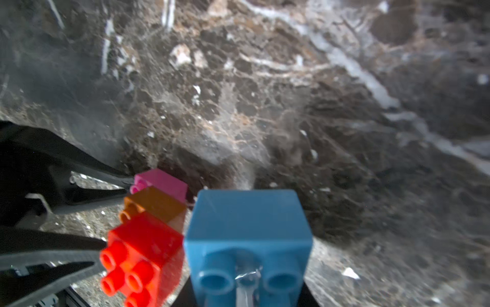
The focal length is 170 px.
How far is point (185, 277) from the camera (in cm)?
15.7
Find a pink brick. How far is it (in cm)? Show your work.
Pixel: (155, 177)
Opposite edges: (134, 179), (187, 188)
Span in the image = √((187 - 134)² + (188 - 179)²) = 54 px
Real span ≈ 3.8 cm
Depth = focal length × real span / span in the image = 170 × 3.8 / 54 = 12.0 cm
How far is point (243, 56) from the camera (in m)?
0.098
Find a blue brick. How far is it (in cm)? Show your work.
Pixel: (273, 247)
Opposite edges: (184, 248), (311, 248)
Span in the image = 311 - 184 = 127 px
Real span ≈ 4.2 cm
Depth = focal length × real span / span in the image = 170 × 4.2 / 127 = 5.6 cm
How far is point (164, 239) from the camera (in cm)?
8.7
